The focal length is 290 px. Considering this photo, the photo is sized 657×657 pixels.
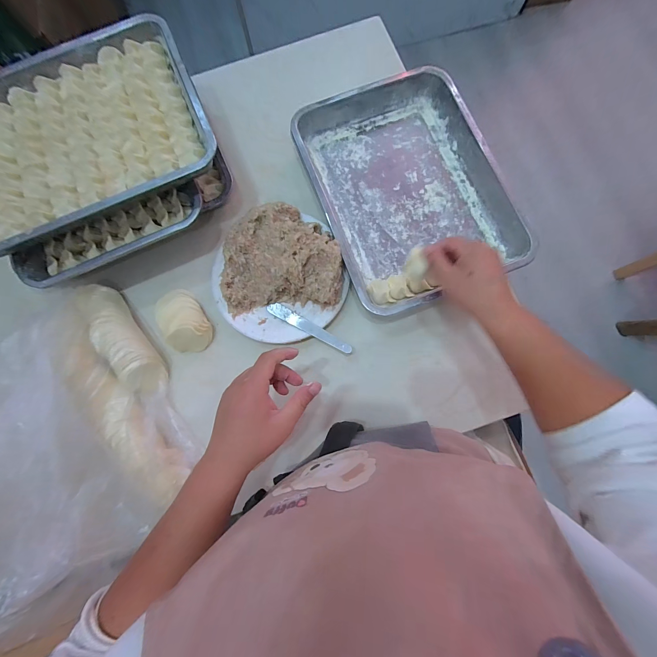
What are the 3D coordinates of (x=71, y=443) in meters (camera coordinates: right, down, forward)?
(-0.329, 0.148, 0.366)

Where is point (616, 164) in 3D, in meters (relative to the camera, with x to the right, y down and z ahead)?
(1.390, -0.791, 1.377)

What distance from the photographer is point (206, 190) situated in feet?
1.626

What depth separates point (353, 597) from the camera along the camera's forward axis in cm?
14.9

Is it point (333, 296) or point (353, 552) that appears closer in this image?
point (353, 552)

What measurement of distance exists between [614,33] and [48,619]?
9.463 ft

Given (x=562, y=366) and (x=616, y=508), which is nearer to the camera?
(x=616, y=508)

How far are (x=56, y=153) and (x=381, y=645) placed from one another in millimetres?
664

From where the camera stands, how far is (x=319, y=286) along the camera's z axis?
17.31 inches

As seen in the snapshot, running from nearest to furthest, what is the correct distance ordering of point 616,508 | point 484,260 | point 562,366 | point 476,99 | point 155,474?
point 616,508 → point 562,366 → point 484,260 → point 155,474 → point 476,99

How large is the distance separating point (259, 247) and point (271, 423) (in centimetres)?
29.0

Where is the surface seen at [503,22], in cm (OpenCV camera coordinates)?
(89.7, -156.4, 146.0)

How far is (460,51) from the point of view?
1.511 meters

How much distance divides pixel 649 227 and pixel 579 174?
381mm

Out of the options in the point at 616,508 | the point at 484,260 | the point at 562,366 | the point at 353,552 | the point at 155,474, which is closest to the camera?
the point at 353,552

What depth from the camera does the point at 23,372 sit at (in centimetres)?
36.1

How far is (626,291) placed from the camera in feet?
4.024

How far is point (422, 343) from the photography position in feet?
1.502

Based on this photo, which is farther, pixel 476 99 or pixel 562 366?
pixel 476 99

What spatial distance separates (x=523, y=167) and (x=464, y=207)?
1.302 metres

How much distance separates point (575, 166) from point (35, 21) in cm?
238.3

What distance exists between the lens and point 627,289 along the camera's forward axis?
122.5cm

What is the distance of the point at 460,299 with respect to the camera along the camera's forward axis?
32.4 centimetres
